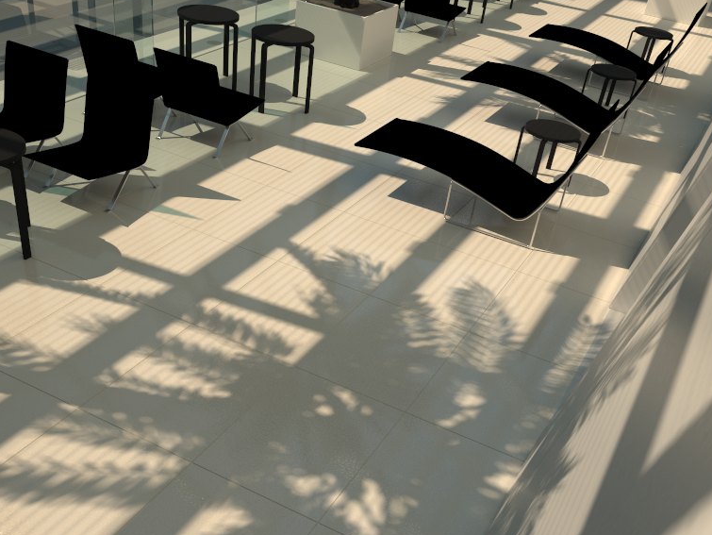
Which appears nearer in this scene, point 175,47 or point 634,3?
point 175,47

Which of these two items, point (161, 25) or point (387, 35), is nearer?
point (161, 25)

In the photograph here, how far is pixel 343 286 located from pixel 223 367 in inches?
55.8

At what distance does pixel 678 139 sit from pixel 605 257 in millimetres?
3734

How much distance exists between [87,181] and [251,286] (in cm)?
217

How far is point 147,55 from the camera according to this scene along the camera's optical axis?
30.5ft

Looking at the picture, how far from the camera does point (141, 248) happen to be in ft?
21.4

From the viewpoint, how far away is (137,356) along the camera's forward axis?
531 centimetres

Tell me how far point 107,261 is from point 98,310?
2.24 feet

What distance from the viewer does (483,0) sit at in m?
15.6

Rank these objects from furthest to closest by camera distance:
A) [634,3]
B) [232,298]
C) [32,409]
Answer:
[634,3], [232,298], [32,409]

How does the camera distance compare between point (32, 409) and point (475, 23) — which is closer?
point (32, 409)

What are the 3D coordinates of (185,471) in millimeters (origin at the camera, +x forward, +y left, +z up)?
(4447, 950, -1125)

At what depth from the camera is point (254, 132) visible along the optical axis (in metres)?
8.90

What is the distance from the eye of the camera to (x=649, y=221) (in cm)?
817

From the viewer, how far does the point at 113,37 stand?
8.18 metres

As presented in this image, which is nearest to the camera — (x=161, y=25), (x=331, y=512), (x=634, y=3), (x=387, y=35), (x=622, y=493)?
(x=622, y=493)

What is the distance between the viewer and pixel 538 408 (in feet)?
17.5

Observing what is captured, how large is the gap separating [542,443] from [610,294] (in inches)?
107

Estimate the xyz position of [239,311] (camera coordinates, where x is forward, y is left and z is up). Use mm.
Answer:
(5912, 839, -320)

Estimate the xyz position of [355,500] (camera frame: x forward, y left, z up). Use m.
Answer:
(4.40, 0.00, -1.28)

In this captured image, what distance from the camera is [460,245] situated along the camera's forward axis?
285 inches

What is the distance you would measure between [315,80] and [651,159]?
4.10 m
